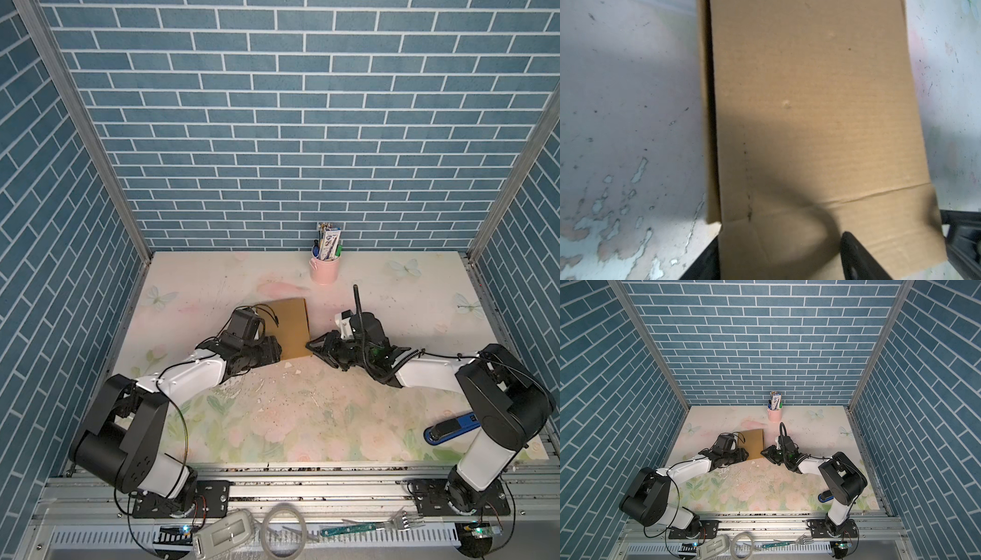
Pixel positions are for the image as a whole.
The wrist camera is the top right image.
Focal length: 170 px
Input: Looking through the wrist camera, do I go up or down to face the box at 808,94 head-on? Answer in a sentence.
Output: To line up on the box at 808,94, the camera view shows the gripper should go up.
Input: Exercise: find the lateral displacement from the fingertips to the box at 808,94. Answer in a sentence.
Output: Lining my fingers up with the box at 808,94 takes a sideways move of 16 mm to the right.
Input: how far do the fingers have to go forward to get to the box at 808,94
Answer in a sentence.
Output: The approach depth from the fingertips to the box at 808,94 is about 35 mm.
